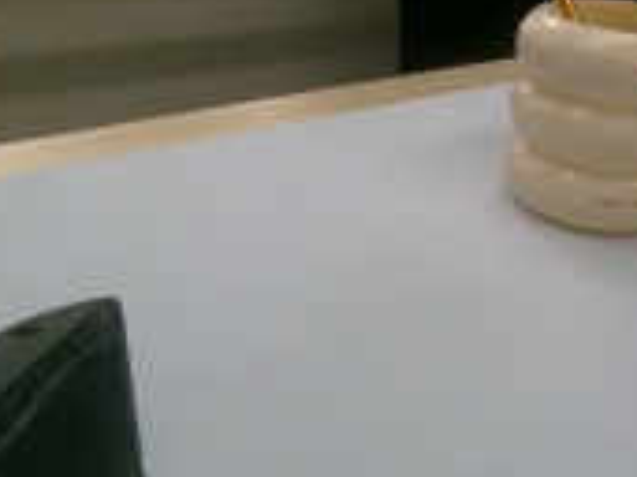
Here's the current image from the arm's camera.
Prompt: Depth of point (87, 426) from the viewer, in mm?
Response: Somewhere near 79 mm.

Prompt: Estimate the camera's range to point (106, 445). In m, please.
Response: About 0.082 m from the camera.

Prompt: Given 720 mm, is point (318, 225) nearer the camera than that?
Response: Yep

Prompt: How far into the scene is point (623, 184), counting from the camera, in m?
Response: I'd say 0.368 m.

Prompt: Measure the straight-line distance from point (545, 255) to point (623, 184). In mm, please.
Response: Just about 51 mm.

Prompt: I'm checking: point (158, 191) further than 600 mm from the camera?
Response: Nope

